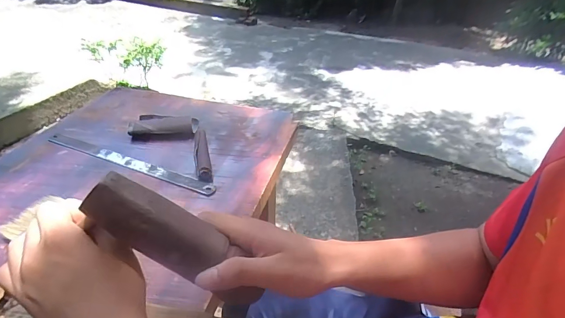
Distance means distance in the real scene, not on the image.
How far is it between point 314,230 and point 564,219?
1.260m

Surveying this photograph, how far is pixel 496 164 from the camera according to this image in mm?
2264

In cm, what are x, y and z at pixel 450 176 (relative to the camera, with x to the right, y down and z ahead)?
(103.8, 11.0, 209.8)

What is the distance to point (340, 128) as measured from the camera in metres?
2.353

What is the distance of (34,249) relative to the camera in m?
0.251

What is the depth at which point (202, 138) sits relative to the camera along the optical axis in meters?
0.529

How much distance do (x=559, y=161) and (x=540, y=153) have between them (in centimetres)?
263.8

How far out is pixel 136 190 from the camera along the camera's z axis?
0.268 meters

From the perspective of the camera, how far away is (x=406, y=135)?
8.049 ft

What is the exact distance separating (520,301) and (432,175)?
6.286 feet

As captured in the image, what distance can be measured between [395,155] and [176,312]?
212.0 cm

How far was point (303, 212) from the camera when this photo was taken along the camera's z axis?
5.175 ft

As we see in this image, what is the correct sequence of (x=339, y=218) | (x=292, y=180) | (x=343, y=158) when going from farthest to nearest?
1. (x=343, y=158)
2. (x=292, y=180)
3. (x=339, y=218)

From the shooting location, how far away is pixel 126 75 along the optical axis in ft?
6.918

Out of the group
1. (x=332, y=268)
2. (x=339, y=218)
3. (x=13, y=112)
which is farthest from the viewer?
(x=13, y=112)

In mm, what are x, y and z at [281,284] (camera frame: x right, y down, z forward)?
(-1, 104, 281)

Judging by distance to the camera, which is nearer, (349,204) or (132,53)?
(349,204)

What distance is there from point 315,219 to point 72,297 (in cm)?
134.5

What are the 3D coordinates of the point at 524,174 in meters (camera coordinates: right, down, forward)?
(1.548, 0.102, 2.172)

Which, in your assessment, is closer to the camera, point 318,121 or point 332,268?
point 332,268

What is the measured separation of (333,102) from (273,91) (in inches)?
20.16

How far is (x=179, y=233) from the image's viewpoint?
10.45 inches

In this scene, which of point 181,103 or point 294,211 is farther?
point 294,211
